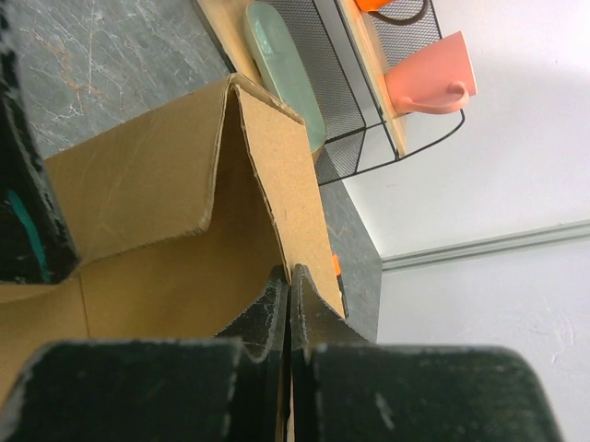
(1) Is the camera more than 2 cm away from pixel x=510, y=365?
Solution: Yes
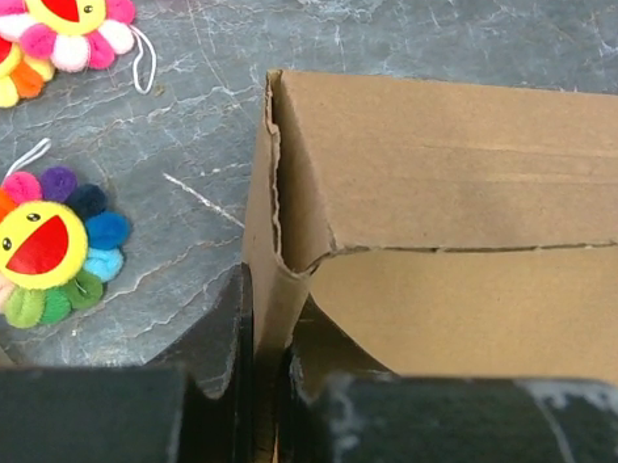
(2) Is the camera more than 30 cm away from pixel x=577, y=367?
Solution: No
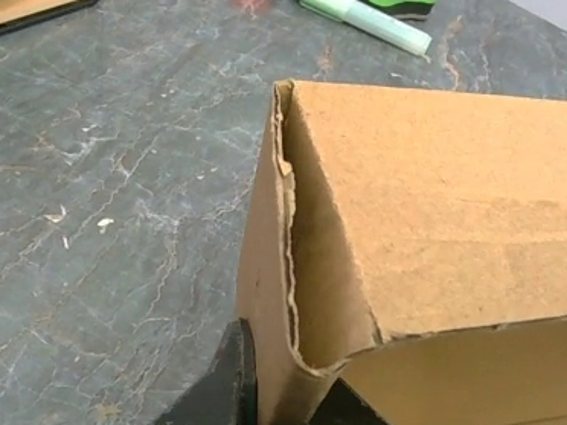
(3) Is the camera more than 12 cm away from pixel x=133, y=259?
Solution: Yes
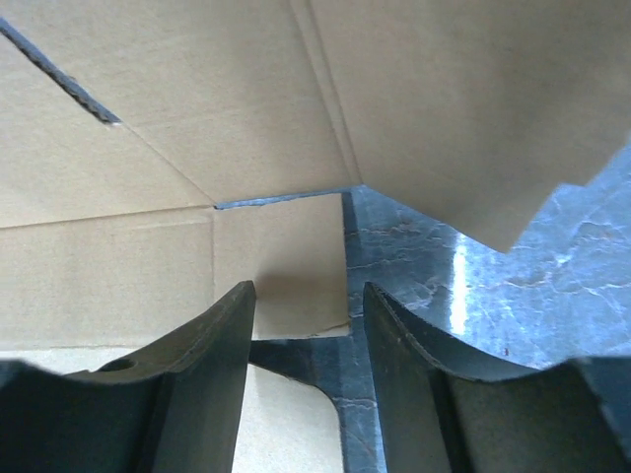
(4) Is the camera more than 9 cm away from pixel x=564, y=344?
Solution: Yes
